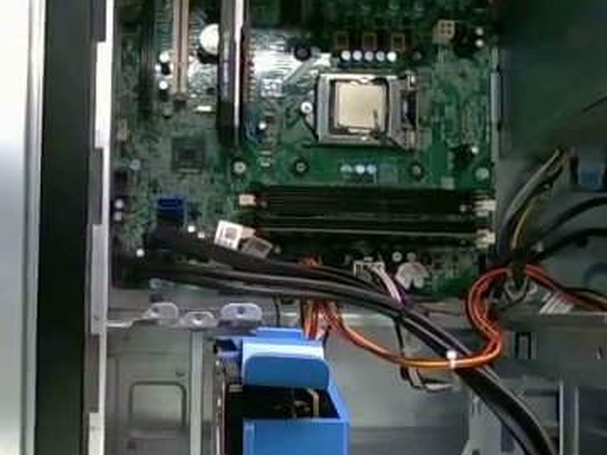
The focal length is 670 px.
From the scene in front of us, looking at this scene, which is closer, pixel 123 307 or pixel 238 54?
pixel 238 54

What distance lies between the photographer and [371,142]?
43.8 cm

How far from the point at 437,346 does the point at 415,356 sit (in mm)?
22

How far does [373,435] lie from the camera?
1.424 feet

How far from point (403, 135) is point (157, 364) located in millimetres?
216

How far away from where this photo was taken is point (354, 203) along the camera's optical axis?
429 mm

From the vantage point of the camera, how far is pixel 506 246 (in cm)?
43.5

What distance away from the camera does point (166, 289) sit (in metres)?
0.42

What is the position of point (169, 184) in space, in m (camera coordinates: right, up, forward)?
(-0.085, 0.027, 0.421)

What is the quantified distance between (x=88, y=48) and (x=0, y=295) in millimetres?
217

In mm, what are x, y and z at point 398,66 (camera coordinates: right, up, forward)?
(60, 103, 452)

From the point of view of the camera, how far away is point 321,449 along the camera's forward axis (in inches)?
4.77

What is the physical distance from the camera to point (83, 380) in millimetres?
251

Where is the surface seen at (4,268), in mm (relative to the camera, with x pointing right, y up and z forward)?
(-195, -26, 418)

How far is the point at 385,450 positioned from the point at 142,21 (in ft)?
1.05

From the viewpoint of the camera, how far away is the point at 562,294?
0.40 m

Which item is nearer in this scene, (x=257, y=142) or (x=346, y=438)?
(x=346, y=438)

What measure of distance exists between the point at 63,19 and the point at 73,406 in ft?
0.51

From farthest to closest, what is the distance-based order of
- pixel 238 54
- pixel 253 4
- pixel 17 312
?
pixel 253 4, pixel 17 312, pixel 238 54

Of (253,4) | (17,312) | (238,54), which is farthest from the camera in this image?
(253,4)

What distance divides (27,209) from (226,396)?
1.125 feet

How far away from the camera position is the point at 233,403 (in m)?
0.13

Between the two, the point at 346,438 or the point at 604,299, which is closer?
the point at 346,438
